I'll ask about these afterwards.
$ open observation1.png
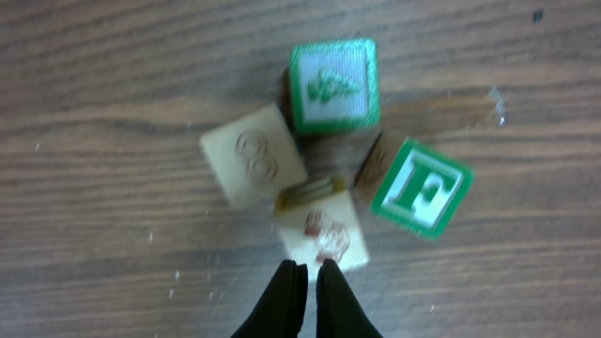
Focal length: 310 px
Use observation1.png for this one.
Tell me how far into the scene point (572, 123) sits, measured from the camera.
about 13.6 cm
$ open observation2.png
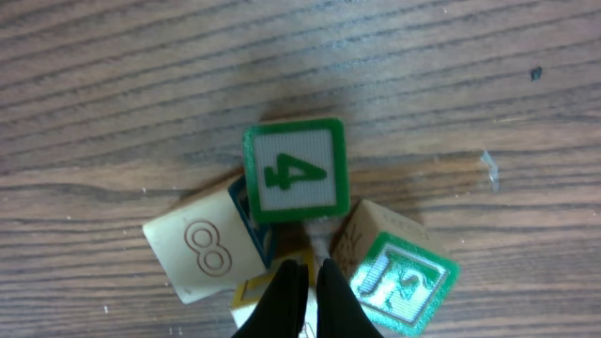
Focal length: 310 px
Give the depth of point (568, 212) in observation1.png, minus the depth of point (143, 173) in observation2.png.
2.3 cm
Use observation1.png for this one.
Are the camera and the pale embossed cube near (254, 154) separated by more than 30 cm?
no
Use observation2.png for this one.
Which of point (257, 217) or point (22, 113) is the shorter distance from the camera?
point (257, 217)
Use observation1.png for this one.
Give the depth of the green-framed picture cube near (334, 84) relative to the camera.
about 10.4 cm
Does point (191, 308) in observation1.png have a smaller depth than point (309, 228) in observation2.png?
no
